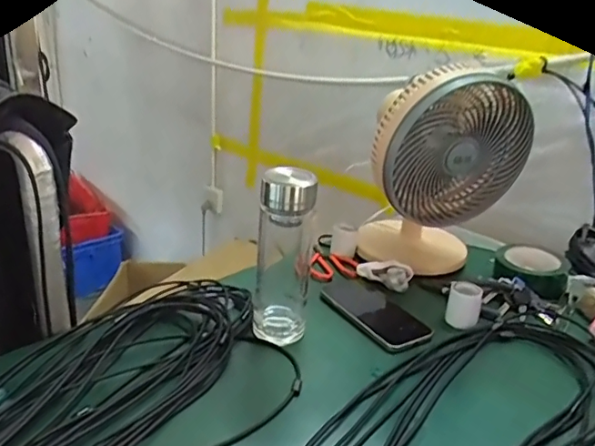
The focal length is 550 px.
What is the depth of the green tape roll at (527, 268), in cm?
83.5
